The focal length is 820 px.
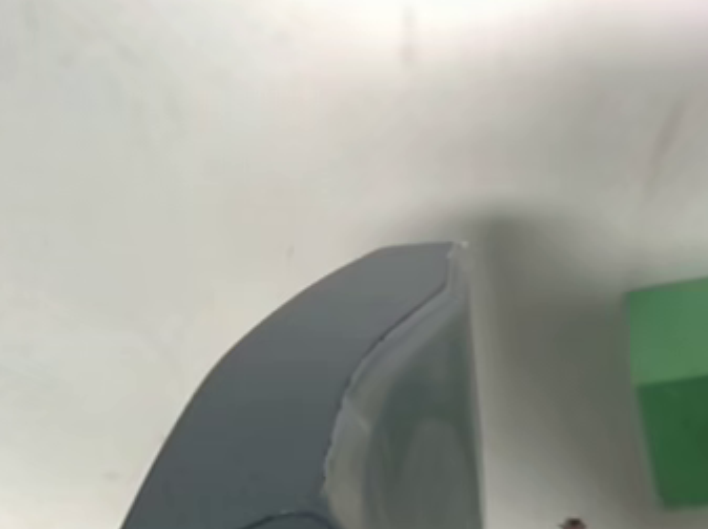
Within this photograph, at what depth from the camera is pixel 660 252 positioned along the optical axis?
0.630 feet

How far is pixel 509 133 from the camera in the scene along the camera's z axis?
0.187 metres

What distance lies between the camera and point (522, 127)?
18.6 centimetres

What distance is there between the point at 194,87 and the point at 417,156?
5.4 cm

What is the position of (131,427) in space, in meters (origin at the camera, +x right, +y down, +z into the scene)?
(-0.068, 0.051, 0.260)

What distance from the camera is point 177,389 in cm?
24.8

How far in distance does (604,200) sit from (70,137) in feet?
0.431

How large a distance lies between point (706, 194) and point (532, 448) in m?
0.090

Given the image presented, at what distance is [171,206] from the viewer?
0.217 metres

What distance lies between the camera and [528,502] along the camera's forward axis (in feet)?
0.792

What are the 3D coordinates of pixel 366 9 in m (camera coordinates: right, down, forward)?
(0.003, -0.055, 0.181)

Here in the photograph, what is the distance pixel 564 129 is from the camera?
0.184 metres

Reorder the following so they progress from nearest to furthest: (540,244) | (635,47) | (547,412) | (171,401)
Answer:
(635,47) → (540,244) → (547,412) → (171,401)

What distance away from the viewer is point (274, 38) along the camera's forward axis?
7.46 inches

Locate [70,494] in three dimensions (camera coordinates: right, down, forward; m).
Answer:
(-0.094, 0.078, 0.283)

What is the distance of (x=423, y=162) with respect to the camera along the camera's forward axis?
0.641 ft

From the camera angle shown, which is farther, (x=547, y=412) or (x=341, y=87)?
(x=547, y=412)

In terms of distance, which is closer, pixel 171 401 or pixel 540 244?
pixel 540 244

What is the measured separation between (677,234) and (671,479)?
5.8 centimetres

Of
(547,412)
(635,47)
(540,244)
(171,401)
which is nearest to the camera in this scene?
(635,47)

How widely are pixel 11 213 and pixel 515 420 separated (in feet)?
0.482

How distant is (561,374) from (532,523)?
2.30 inches

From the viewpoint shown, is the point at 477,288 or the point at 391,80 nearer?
the point at 391,80
